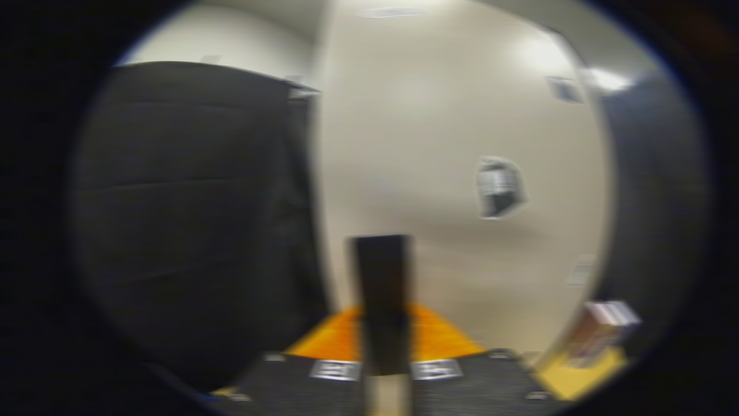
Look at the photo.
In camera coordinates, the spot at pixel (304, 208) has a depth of forty-two inches.
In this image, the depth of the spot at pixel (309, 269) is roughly forty-one inches.
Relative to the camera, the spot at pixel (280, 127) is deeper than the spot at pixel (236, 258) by ten inches.
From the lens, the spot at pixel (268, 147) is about forty inches away.
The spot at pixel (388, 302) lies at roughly five inches from the camera.
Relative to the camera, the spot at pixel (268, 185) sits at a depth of forty inches.
